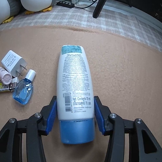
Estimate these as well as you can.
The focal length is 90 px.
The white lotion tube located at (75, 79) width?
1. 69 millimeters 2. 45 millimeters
2

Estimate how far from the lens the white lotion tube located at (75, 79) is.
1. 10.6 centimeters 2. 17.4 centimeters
1

